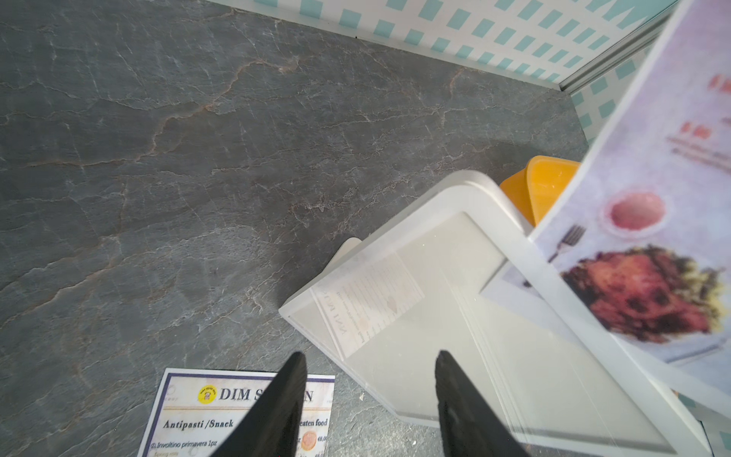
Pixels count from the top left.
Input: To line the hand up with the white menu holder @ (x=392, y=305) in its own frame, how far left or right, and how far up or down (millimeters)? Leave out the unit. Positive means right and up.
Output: 14, -20
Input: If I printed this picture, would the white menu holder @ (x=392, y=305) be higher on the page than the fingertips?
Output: Yes.
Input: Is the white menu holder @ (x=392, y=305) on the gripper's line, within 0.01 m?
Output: No.
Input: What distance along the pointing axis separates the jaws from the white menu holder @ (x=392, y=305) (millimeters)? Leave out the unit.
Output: 50
